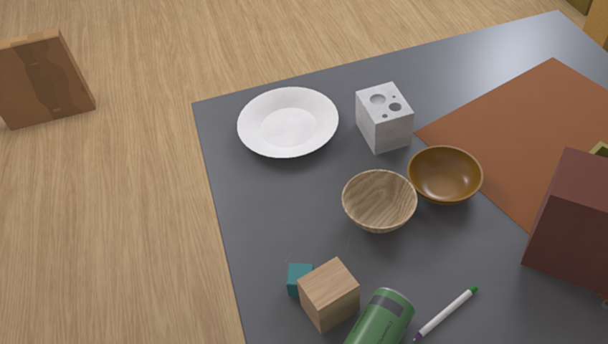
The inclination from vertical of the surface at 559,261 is 0 degrees.
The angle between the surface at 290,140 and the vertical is 90 degrees.
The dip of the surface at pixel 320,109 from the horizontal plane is 25 degrees.
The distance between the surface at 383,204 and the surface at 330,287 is 0.19 meters.
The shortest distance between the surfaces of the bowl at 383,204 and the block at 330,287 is 0.07 meters.
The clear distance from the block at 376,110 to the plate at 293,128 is 0.03 meters.
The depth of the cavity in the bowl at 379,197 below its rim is 0.04 meters.
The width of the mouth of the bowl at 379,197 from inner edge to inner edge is 0.10 meters.
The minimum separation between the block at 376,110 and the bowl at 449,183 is 0.04 meters.
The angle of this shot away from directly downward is 41 degrees.
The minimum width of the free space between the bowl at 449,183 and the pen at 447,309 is 0.12 meters.
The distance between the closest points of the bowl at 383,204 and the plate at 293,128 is 0.10 meters.
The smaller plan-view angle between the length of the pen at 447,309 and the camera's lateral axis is 37 degrees.
